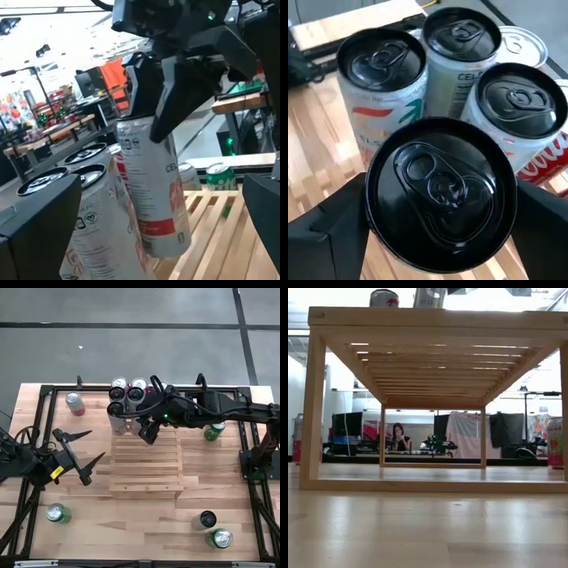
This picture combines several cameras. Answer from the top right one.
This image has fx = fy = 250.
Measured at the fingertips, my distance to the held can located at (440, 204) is 0.026 m.
